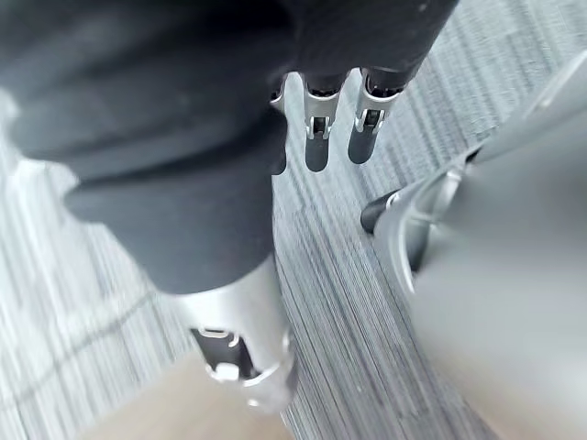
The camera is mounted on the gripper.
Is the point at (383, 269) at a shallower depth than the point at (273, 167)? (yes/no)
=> No.
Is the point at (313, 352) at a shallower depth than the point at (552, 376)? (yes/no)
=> No.
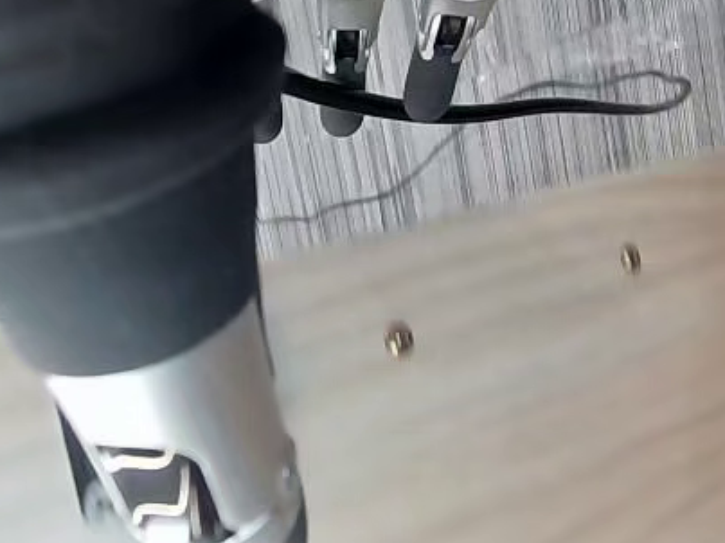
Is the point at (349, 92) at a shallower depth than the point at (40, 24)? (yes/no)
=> No.
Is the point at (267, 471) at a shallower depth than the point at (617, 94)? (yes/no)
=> Yes.
